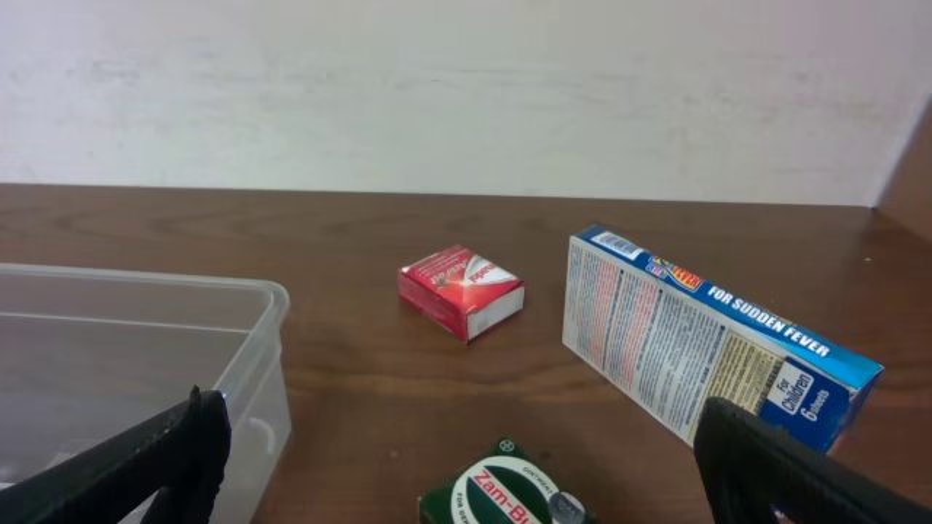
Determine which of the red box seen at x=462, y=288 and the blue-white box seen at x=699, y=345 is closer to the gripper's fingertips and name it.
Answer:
blue-white box
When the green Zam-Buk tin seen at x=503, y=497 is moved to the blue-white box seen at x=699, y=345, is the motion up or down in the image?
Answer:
up
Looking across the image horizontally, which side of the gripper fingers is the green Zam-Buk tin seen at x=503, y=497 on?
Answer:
right
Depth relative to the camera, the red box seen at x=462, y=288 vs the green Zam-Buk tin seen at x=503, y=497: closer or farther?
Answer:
farther
